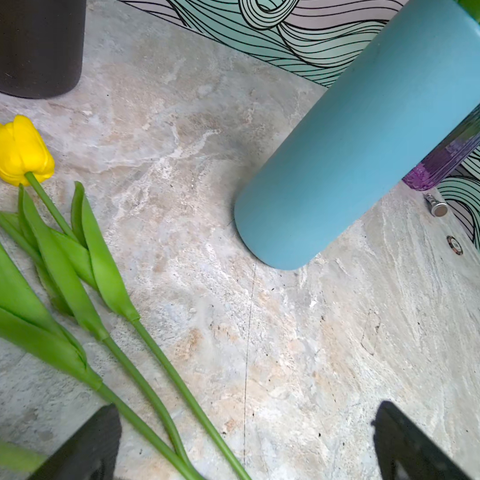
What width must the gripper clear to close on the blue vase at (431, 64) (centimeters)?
Approximately 8.2 centimeters

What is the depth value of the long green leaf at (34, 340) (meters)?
Approximately 0.169 meters

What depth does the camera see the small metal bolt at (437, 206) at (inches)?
Approximately 23.6 inches

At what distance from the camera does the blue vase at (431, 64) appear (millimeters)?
Approximately 170 millimeters

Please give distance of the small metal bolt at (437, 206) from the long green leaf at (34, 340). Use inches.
Approximately 26.5 inches

